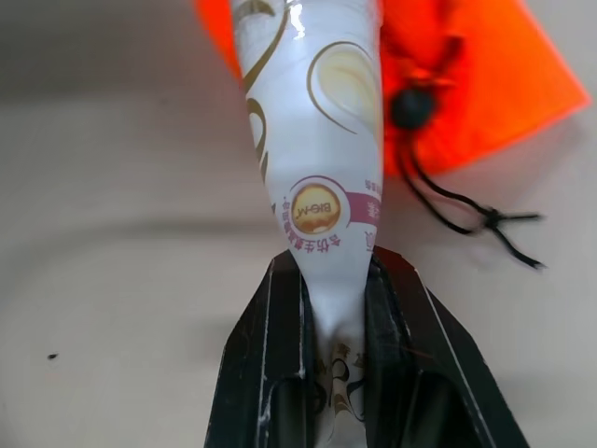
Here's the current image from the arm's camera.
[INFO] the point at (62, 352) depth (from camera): 116 millimeters
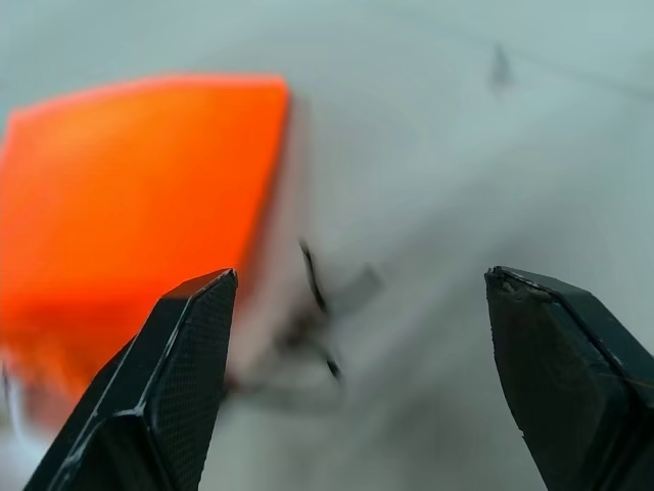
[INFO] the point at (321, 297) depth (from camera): 145 millimeters
